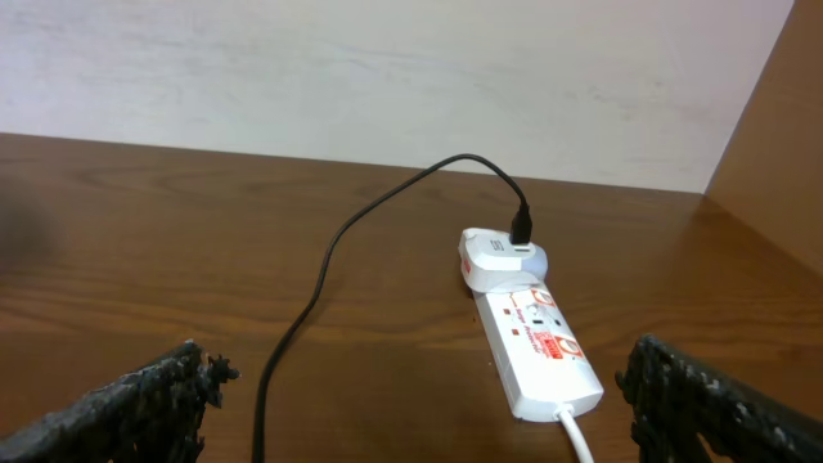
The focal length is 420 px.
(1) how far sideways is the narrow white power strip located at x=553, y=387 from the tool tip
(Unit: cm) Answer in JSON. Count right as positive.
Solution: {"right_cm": 9.6}
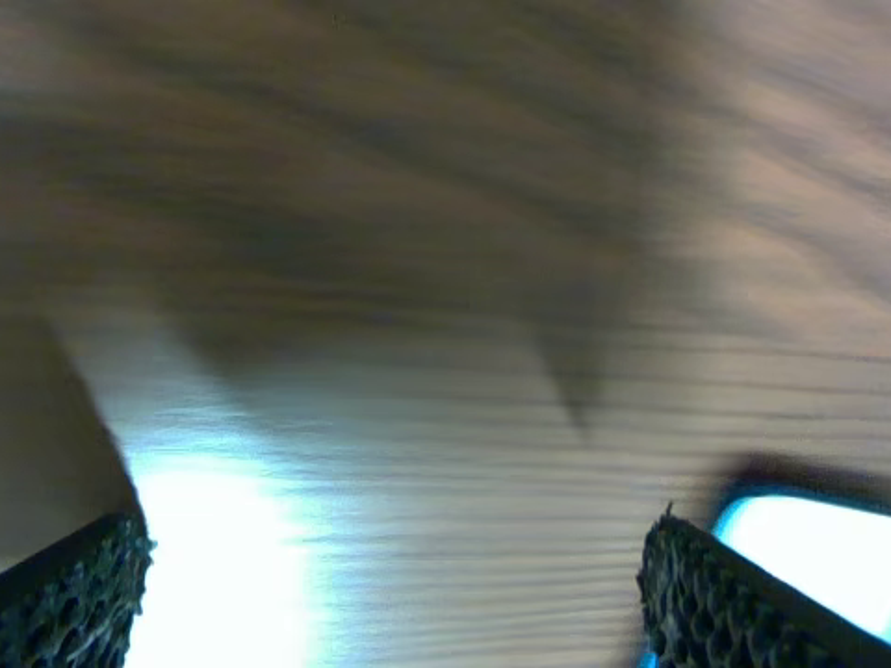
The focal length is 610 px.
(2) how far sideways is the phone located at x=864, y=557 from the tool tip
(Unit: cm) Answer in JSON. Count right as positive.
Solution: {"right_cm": 11.8}
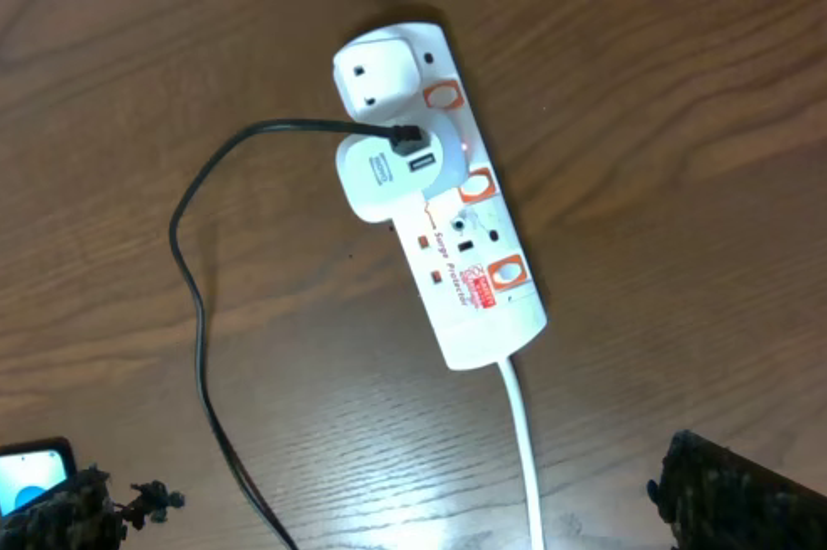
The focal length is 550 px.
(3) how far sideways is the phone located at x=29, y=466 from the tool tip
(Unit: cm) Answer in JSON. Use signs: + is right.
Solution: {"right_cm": -26.6}
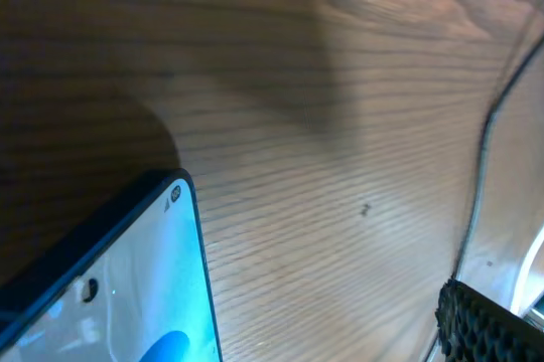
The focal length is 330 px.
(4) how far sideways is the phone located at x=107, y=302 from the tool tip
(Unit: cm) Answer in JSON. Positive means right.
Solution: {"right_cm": -3.8}
